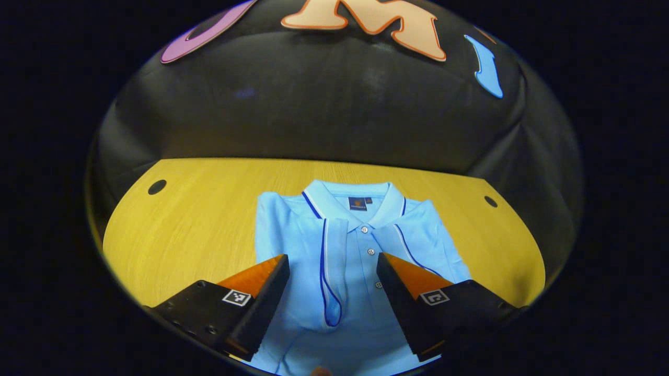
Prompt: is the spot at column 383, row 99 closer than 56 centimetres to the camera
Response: yes

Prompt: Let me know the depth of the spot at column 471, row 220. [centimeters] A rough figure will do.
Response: about 25 centimetres

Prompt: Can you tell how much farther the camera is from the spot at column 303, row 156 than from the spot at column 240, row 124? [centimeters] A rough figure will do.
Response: about 7 centimetres

